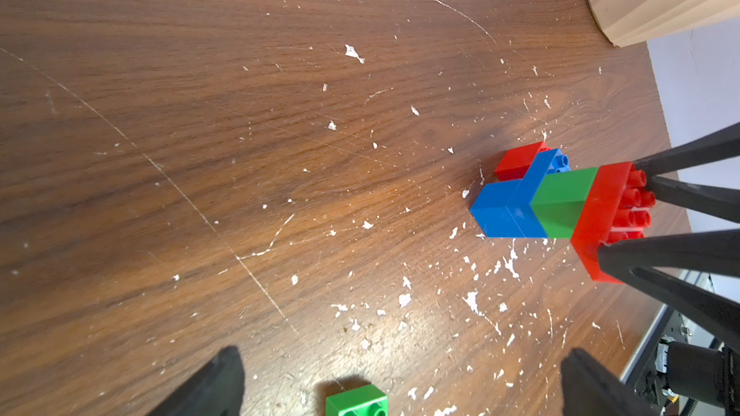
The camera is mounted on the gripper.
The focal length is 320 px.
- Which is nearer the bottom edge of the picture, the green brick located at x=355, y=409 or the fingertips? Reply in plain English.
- The green brick located at x=355, y=409 is nearer the bottom of the picture than the fingertips.
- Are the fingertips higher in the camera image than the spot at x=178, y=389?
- Yes.
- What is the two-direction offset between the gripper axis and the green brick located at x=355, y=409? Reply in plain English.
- The gripper should go 24 mm to the left and 109 mm down.
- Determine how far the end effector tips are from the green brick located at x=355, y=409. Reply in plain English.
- Approximately 119 mm.
